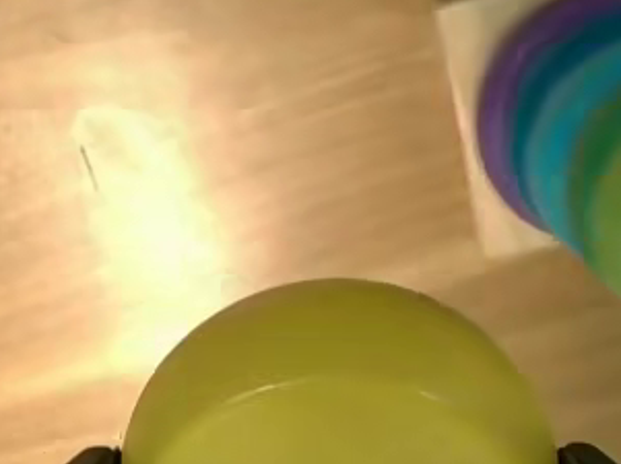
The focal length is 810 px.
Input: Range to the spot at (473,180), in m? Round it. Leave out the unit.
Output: 0.26
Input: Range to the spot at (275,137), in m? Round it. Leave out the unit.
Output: 0.27
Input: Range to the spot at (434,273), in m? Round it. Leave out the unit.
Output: 0.29
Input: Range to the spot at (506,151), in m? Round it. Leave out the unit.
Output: 0.22
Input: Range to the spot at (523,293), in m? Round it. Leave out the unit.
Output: 0.29
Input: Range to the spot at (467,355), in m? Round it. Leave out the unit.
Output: 0.08
